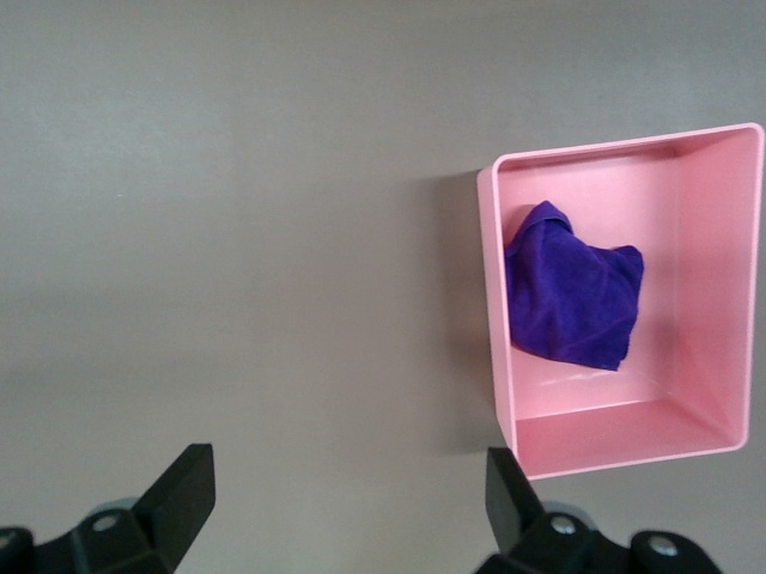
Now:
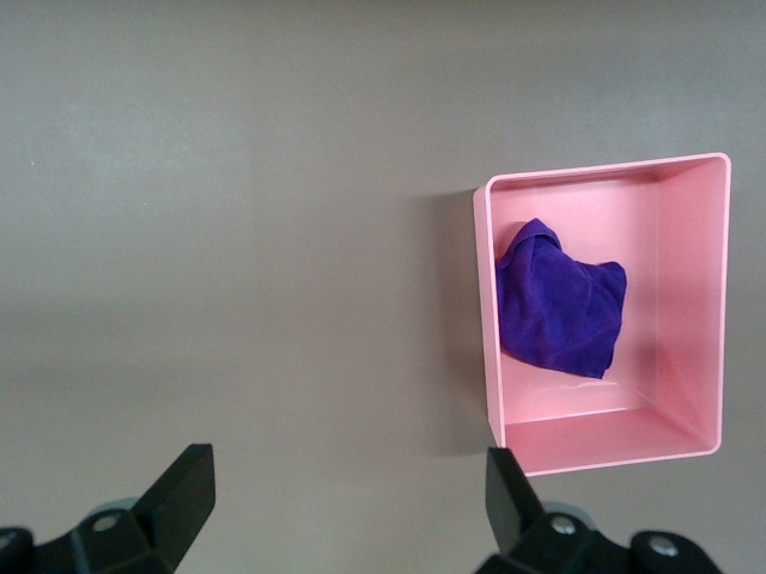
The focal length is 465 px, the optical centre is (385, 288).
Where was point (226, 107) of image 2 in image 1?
[204, 85]
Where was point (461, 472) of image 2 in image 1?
[468, 471]
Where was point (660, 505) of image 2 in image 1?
[677, 499]
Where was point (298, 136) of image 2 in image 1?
[284, 116]
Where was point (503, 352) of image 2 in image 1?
[512, 345]
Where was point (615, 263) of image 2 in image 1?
[631, 247]
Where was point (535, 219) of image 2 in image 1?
[545, 201]
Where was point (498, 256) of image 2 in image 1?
[506, 243]
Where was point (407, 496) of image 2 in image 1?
[412, 497]
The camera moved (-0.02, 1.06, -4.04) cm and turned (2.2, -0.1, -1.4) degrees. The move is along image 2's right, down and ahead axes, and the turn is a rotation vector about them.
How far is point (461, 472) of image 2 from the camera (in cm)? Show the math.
Match in image 1: (468, 471)
Lens distortion: small
Corrected for the turn = (468, 471) rotated by (-2.2, 0.1, 1.4) degrees = (465, 494)
Shift in y = 494 - 472 = 22 px
Pixels from centre = 494 - 288 = 206 px
Depth = (focal length · move down - pixels from centre · move ahead) / shift = (465 · 1.06 - 206 · (-4.04)) / 22 = (492.9 - (-832.24)) / 22 = 1325.14 / 22 = 60.2 cm
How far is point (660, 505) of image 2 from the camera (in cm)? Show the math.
Match in image 1: (677, 499)
Lens distortion: small
Corrected for the turn = (677, 499) rotated by (-2.2, 0.1, 1.4) degrees = (678, 528)
Shift in y = 528 - 505 = 23 px
Pixels from centre = 528 - 288 = 240 px
Depth = (focal length · move down - pixels from centre · move ahead) / shift = (465 · 1.06 - 240 · (-4.04)) / 23 = (492.9 - (-969.6)) / 23 = 1462.5 / 23 = 63.6 cm
